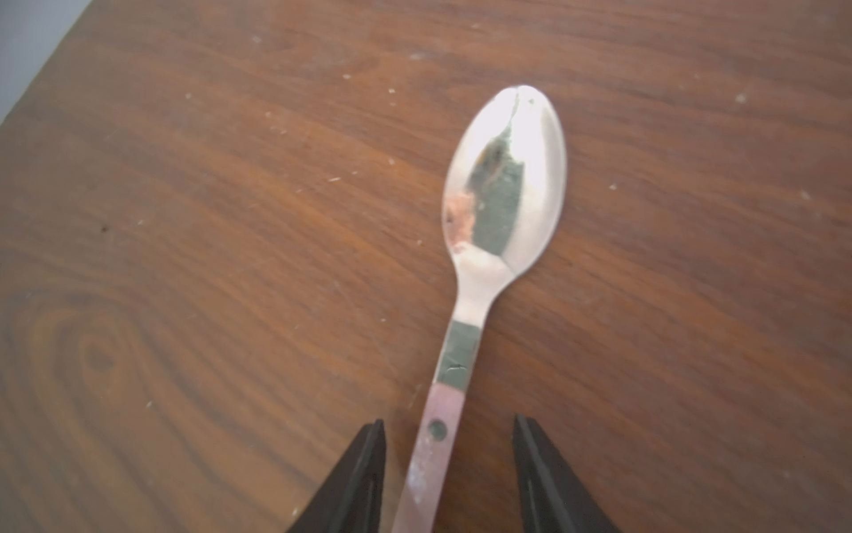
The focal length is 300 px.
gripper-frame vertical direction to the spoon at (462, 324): up
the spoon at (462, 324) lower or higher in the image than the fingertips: higher
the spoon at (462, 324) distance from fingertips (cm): 3
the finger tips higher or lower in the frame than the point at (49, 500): higher
